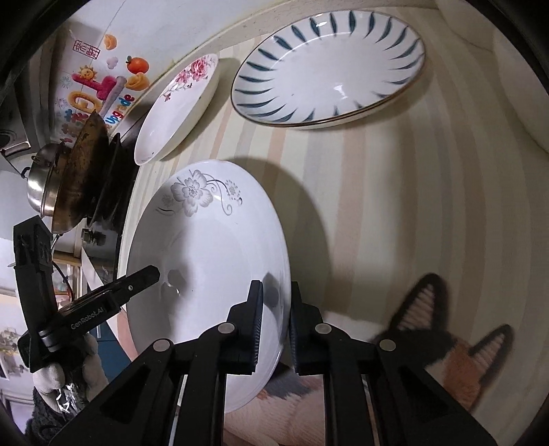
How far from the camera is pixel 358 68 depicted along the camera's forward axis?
0.425 feet

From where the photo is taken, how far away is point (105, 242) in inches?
14.87

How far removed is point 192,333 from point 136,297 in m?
0.070

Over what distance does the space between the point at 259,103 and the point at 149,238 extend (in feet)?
0.534

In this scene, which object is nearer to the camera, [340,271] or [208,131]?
[340,271]

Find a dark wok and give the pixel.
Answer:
(79, 178)

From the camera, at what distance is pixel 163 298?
180mm

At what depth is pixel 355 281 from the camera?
0.109 m

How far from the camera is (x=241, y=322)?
0.264 feet

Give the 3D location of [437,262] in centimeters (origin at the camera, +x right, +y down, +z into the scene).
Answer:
(8.7, 1.6, 8.7)

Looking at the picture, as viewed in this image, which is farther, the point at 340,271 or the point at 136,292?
the point at 136,292

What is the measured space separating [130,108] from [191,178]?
53.1cm

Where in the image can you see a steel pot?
(41, 181)

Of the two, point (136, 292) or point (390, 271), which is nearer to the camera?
point (390, 271)

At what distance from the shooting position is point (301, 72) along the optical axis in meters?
0.161

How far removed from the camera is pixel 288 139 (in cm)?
15.3

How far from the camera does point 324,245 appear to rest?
0.123m

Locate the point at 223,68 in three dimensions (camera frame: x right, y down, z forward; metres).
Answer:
(-0.077, -0.254, 0.246)

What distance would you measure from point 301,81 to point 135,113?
1.760 ft
